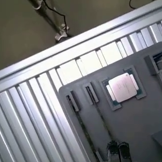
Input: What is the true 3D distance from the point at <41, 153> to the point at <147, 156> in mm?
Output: 189 mm.
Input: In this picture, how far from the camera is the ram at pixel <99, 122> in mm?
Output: 341 mm.
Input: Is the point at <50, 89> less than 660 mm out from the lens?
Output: Yes.
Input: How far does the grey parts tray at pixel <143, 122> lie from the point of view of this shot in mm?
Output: 333 mm.
